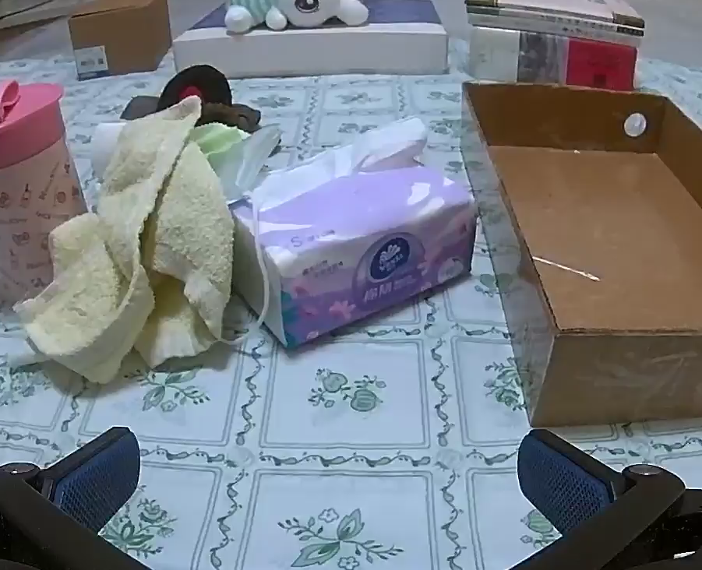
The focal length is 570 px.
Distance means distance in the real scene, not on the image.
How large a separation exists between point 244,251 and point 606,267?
0.800ft

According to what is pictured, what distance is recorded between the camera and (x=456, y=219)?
1.106 ft

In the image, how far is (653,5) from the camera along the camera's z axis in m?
1.285

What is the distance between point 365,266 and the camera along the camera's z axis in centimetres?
31.5

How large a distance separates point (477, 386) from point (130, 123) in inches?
10.80

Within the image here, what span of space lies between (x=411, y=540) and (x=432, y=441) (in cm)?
5.5

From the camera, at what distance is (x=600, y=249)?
1.298 ft

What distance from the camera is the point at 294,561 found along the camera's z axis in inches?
8.89

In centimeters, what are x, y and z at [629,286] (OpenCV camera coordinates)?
(18.8, 0.0, 36.3)

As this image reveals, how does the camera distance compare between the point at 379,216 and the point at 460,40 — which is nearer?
the point at 379,216

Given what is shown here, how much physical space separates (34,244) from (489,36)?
1.912ft

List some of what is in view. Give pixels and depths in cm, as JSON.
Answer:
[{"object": "pink lidded plastic tumbler", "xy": [15, 191], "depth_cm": 31.5}, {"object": "flat white box", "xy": [314, 47], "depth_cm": 68.4}, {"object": "open brown cardboard box", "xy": [680, 378], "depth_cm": 25.3}, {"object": "crumpled pale-yellow terry towel", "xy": [151, 254], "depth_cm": 30.3}, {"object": "small cardboard carton", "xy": [120, 33], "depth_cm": 72.5}]

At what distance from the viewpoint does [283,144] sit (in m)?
0.545

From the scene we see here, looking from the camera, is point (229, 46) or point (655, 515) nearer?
point (655, 515)

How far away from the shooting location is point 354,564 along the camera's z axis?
0.224 m

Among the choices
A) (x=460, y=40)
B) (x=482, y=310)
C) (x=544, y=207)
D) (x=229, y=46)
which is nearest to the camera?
(x=482, y=310)

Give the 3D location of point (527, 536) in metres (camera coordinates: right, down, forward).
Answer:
(0.078, 0.110, 0.231)

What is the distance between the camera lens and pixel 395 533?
23.6cm
